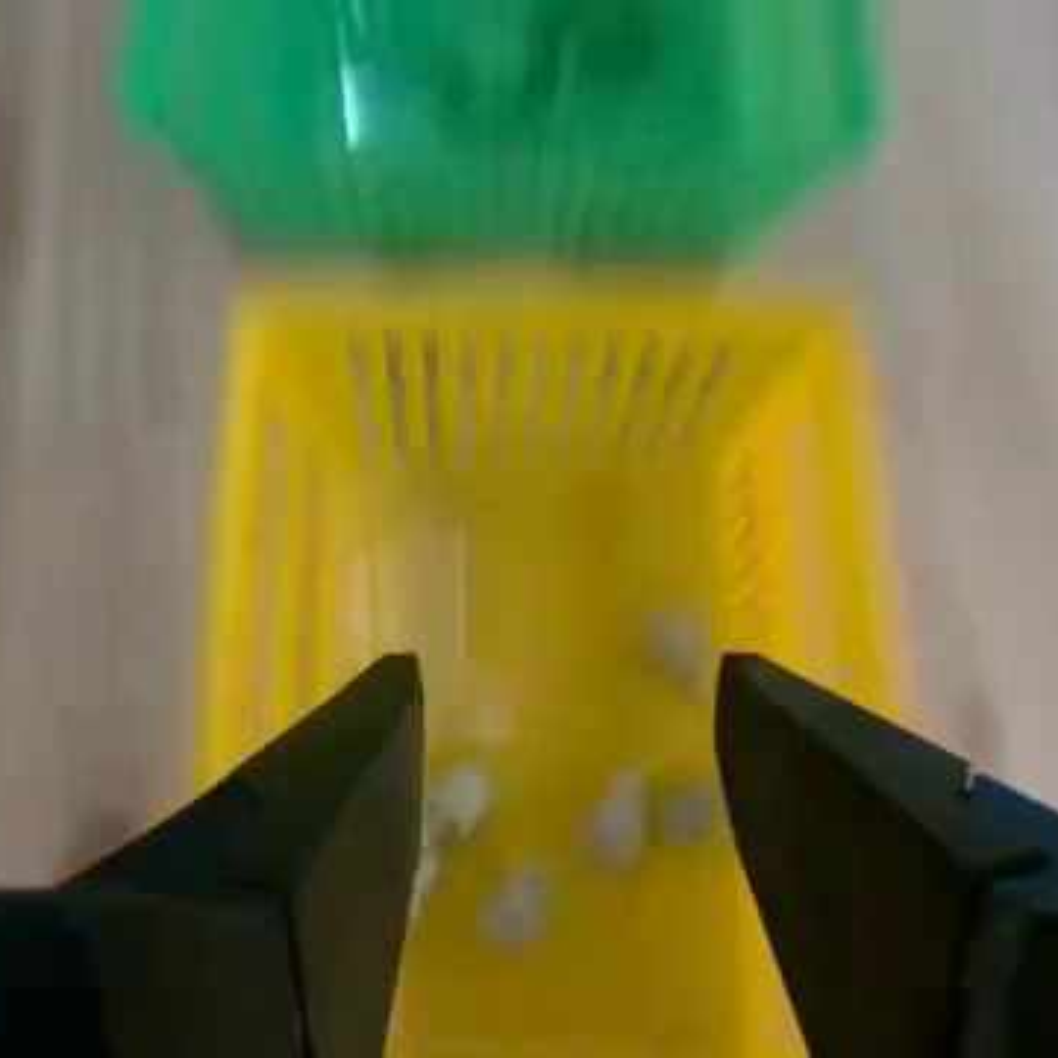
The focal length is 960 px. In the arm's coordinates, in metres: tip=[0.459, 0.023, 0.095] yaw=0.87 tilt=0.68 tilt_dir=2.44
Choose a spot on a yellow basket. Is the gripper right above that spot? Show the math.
Yellow basket: at (551, 498)
Going straight down, the gripper lands at: (543, 762)
Error right in the image: about 0.002 m
Error up in the image: about 0.059 m
Image right, in the arm's axes = (cos(yaw), sin(yaw)) = (cos(0.87), sin(0.87)) = (0.645, 0.764)
Image up, in the arm's axes = (-sin(yaw), cos(yaw)) = (-0.764, 0.645)
Move = error right * image right + error up * image up = 0.002 * (0.645, 0.764) + 0.059 * (-0.764, 0.645) = (-0.044, 0.040) m
Target = tip + move = (0.459, 0.023) + (-0.044, 0.040) = (0.415, 0.063) m
Distance to move = sqrt((-0.044)^2 + 0.040^2) = 0.059 m
Lined up (within 0.02 m)? 0.059 >= 0.02, so no
